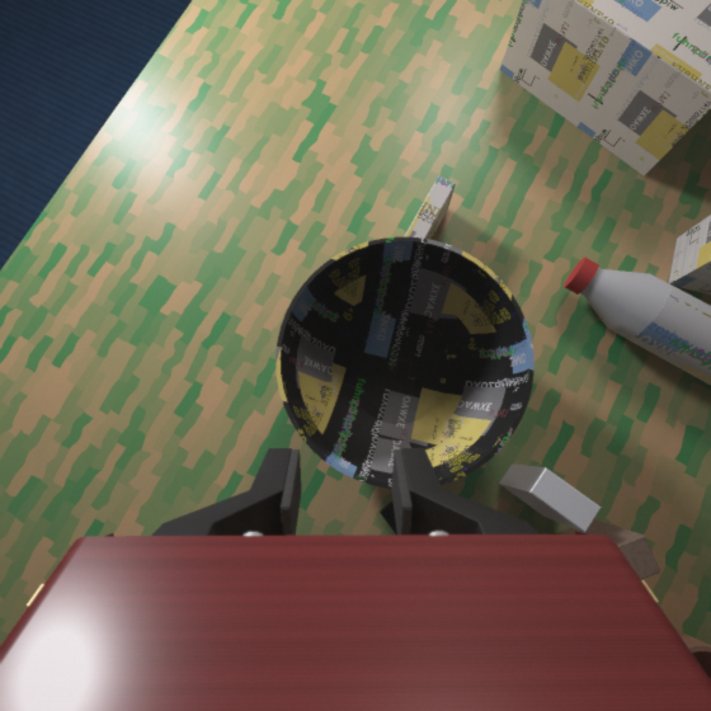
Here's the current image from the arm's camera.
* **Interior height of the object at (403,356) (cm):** 8.6 centimetres
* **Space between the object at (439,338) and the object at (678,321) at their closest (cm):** 8.2 centimetres
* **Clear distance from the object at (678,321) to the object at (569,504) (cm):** 14.2 centimetres
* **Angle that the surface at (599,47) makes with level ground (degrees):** 90°
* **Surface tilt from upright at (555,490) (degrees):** 90°
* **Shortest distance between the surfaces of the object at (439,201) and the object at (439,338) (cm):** 2.2 centimetres
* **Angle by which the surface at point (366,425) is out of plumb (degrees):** 48°
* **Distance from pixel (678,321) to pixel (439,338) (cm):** 18.7 centimetres
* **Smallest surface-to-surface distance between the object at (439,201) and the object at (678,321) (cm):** 12.6 centimetres
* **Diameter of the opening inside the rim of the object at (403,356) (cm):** 17.7 centimetres
